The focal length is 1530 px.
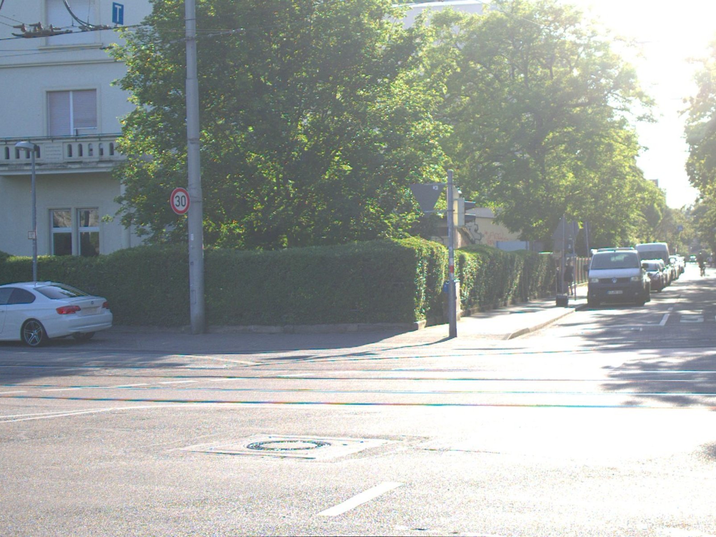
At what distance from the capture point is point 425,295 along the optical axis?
34.2 m

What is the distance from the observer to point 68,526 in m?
8.43

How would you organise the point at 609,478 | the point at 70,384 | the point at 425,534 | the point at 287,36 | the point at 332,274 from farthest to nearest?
the point at 287,36, the point at 332,274, the point at 70,384, the point at 609,478, the point at 425,534

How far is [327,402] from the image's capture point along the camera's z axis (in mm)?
17158

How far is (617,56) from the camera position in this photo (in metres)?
70.6

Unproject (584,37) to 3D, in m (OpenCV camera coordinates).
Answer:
(11.29, -11.45, 76.51)

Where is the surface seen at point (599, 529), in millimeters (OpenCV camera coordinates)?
(1316, 1410, 8357)

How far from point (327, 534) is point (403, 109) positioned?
1200 inches

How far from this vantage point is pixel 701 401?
16.4m

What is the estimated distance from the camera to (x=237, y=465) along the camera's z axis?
11128mm

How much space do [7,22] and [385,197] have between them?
78.2 ft

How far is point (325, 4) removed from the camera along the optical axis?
4036 cm

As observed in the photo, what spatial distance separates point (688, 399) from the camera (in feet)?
54.4

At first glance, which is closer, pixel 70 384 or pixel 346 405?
pixel 346 405

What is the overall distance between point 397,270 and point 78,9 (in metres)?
27.1

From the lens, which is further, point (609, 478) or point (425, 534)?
point (609, 478)

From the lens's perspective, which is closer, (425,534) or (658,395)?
(425,534)

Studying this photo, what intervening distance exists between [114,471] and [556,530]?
3643mm

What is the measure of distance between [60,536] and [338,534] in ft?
4.81

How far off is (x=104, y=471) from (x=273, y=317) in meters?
23.5

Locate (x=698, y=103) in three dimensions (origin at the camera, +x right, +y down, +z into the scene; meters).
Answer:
(14.27, -6.89, 64.33)

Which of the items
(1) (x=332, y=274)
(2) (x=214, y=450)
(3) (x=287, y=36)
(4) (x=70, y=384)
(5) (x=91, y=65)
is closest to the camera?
(2) (x=214, y=450)

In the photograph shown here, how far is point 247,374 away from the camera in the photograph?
70.7 feet
